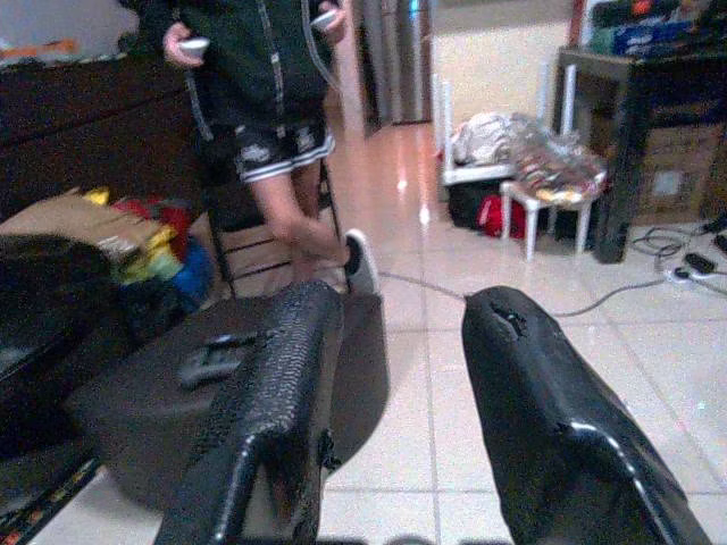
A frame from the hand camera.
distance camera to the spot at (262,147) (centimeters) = 113.8
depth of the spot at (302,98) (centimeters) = 113.9
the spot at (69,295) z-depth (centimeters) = 102.7
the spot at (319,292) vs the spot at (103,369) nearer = spot at (319,292)
